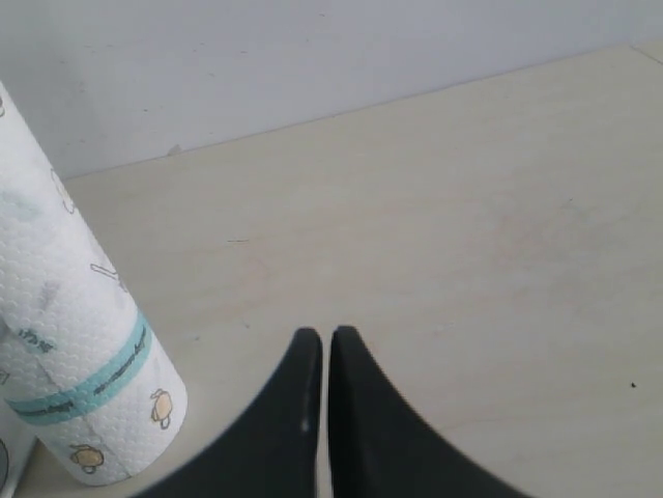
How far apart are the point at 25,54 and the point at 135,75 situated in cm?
12.6

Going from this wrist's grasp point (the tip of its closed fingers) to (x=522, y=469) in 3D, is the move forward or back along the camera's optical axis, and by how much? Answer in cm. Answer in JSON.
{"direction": "forward", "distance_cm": 13.8}

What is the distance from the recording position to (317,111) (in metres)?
0.671

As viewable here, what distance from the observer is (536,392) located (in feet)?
0.949

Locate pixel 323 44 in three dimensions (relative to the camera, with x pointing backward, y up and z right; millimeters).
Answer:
(-619, 222, -7)

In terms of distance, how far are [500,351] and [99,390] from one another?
0.233m

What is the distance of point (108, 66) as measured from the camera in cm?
62.7

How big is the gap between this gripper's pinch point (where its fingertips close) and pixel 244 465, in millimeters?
56

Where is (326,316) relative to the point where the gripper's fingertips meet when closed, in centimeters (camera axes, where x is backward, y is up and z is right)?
(-25.7, -3.4, -0.2)

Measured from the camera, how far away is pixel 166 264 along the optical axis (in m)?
0.485

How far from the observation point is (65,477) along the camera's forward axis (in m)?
0.319

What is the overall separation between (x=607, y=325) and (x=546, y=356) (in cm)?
4.4

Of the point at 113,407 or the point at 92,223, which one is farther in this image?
the point at 92,223

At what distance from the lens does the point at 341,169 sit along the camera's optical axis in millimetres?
553

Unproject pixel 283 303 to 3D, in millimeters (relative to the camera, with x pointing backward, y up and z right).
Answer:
(-400, -59, -37)

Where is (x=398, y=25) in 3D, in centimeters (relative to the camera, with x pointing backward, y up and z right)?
(-61.0, 24.0, 8.1)

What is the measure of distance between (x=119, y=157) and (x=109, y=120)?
0.175 ft

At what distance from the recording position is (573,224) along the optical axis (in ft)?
1.294

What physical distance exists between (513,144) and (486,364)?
0.272m

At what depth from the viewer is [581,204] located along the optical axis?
0.411 m

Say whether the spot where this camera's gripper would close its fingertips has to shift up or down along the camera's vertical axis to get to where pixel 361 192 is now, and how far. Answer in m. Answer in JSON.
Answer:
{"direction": "up", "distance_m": 0.067}

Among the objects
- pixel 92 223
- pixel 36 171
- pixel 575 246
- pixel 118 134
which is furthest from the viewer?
pixel 118 134

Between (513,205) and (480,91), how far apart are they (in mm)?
246

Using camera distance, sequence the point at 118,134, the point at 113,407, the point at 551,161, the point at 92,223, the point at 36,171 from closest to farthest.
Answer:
the point at 36,171 → the point at 113,407 → the point at 551,161 → the point at 92,223 → the point at 118,134

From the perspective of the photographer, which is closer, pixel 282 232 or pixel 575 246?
pixel 575 246

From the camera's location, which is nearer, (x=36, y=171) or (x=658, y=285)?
(x=36, y=171)

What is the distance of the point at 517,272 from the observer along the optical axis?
368 mm
